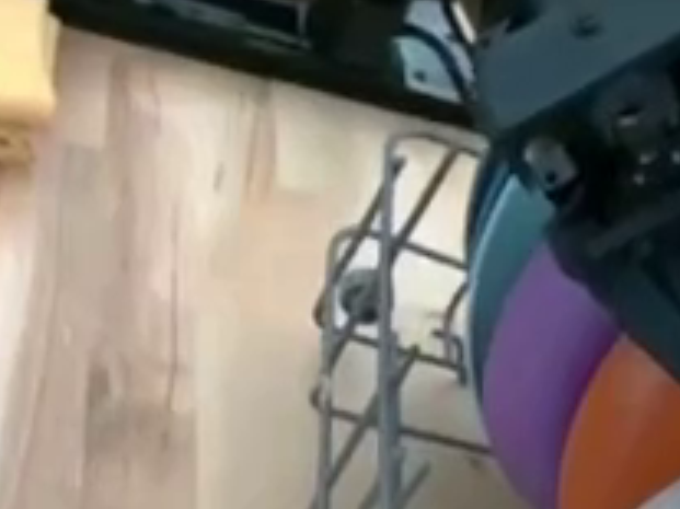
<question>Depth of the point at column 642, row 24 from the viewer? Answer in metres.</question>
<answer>0.215</answer>
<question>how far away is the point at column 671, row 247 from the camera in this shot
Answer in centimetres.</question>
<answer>24.6</answer>
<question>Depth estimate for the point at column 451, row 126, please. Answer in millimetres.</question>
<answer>685</answer>
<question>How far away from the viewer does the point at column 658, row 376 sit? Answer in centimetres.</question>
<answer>29.8</answer>
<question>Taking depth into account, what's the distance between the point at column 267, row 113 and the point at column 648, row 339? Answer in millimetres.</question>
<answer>418</answer>
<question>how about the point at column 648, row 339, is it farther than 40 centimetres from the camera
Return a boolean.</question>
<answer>False</answer>
